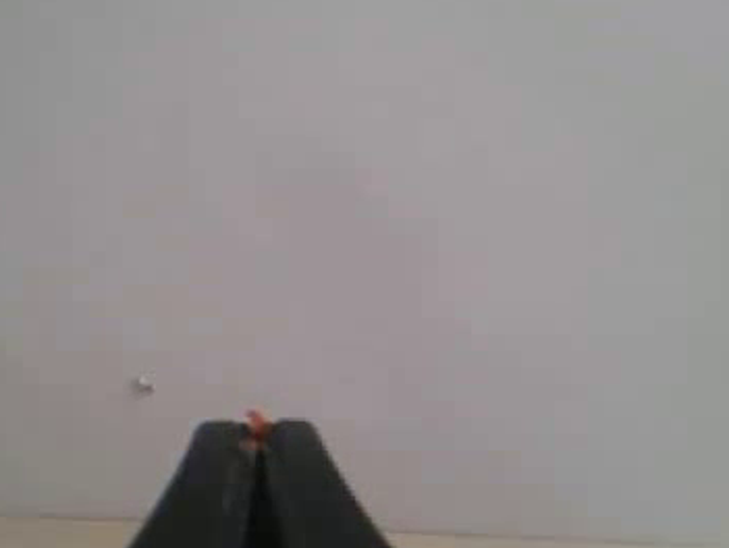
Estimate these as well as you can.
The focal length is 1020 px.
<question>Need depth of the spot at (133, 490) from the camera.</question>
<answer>89.2 centimetres</answer>
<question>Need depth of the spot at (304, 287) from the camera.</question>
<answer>78.5 centimetres</answer>
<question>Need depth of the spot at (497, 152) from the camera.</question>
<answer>71.0 centimetres</answer>
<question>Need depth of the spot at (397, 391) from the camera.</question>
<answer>79.3 centimetres</answer>
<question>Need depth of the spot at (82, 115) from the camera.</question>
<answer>78.1 centimetres</answer>
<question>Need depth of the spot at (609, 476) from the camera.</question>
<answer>76.7 centimetres</answer>
